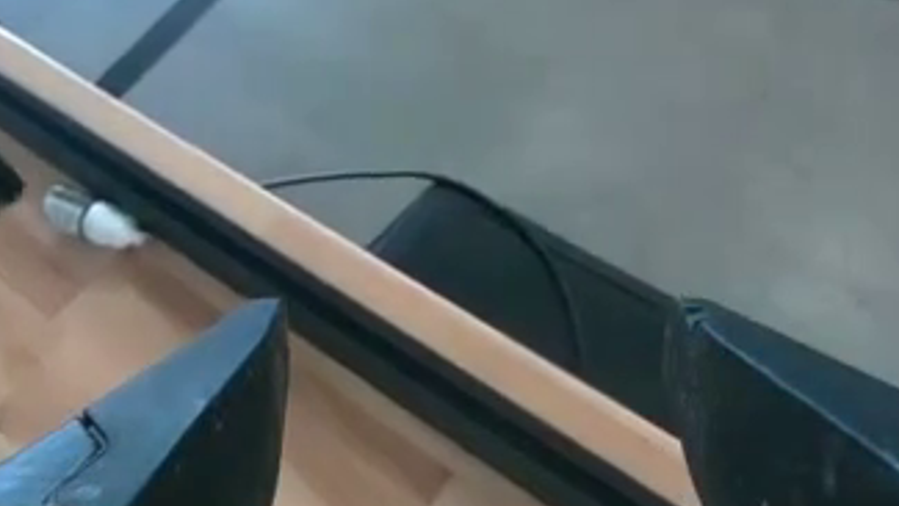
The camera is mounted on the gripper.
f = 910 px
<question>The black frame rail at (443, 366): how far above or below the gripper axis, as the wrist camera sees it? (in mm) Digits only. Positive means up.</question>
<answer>-111</answer>
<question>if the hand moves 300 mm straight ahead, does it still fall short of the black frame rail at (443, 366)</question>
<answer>no</answer>
